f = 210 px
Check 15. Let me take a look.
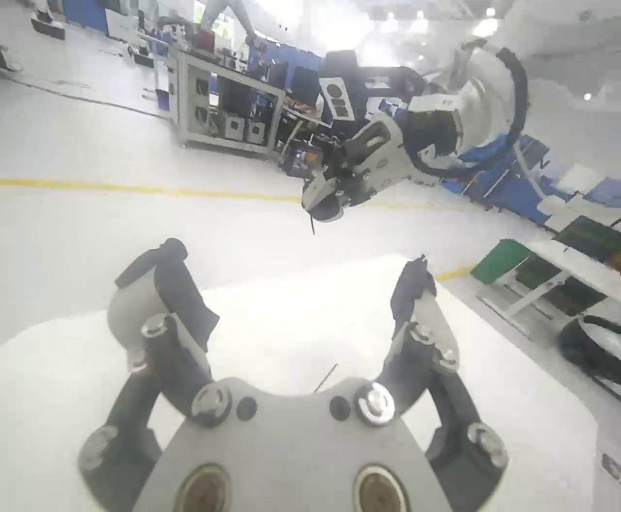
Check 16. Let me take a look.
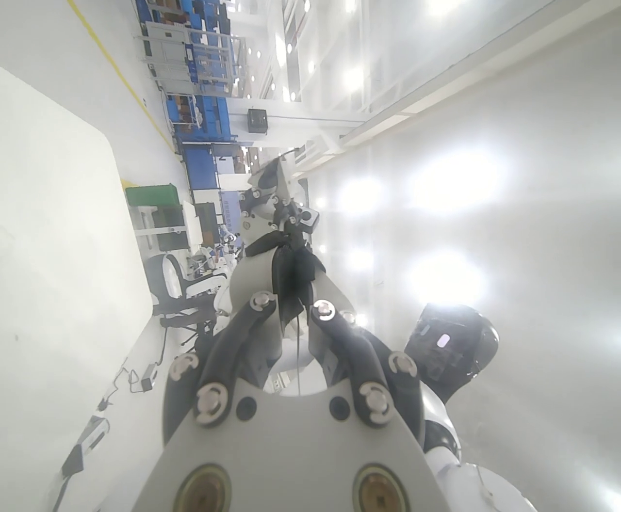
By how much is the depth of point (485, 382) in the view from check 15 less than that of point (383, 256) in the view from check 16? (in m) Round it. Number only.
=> 6.2
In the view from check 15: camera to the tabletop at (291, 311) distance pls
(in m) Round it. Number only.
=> 0.5
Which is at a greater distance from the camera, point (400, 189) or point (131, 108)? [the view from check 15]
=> point (400, 189)
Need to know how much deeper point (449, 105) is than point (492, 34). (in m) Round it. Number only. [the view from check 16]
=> 1.0
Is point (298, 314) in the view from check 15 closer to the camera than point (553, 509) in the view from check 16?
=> yes
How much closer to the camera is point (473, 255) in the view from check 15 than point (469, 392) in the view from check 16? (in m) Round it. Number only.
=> 2.5
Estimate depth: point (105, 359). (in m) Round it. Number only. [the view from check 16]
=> 0.5
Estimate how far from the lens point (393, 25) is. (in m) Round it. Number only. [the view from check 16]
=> 5.4
